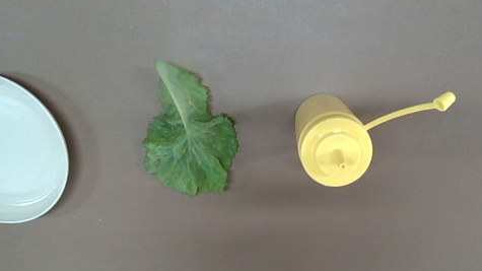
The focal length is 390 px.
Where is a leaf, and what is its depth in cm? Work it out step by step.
Position in the image: (192, 145)
Edge pixels: (182, 191), (200, 82)
Apparent span = sqrt((200 - 182)^2 + (191 - 82)^2) = 110 px
Physical span ≈ 14.1 cm
Distance = focal length * physical span / apparent span = 390 * 14.1 / 110 = 50.0 cm
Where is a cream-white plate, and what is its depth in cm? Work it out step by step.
Position in the image: (5, 148)
Edge pixels: (6, 79), (6, 222)
Apparent span = 222 - 79 = 143 px
Physical span ≈ 19.2 cm
Distance = focal length * physical span / apparent span = 390 * 19.2 / 143 = 52.4 cm
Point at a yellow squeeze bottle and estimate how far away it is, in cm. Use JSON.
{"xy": [334, 141], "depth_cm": 32.2}
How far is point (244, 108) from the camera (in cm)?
48.7
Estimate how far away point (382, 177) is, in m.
0.51
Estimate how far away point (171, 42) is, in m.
0.46
